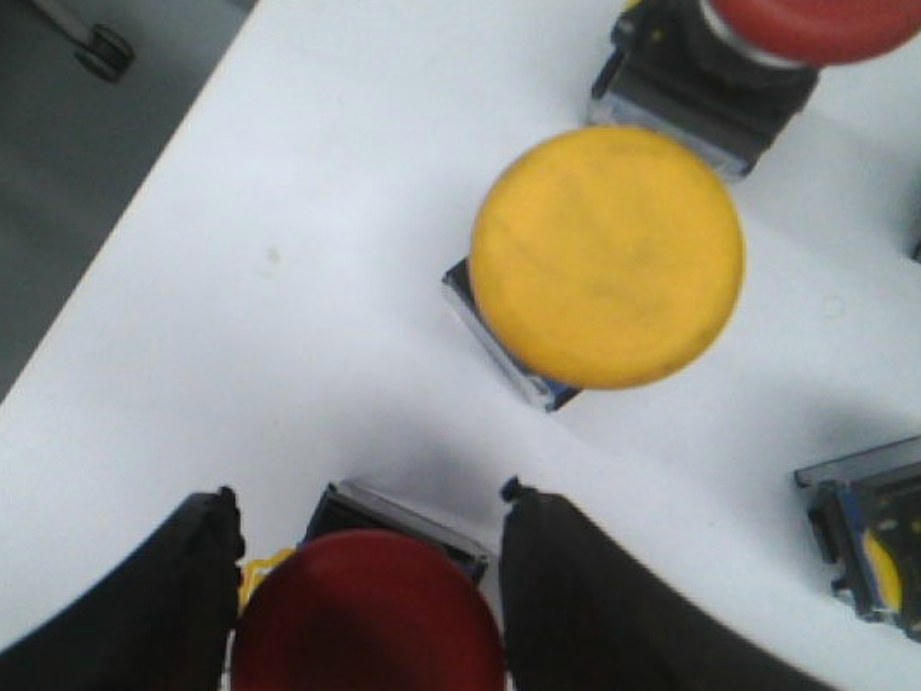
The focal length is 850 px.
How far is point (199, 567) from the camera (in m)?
0.103
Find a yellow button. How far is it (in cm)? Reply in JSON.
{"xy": [610, 257], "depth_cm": 11.9}
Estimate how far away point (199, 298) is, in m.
0.197
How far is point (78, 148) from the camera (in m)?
0.966
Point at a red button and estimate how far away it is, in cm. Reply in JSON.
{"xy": [369, 665], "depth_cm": 11.3}
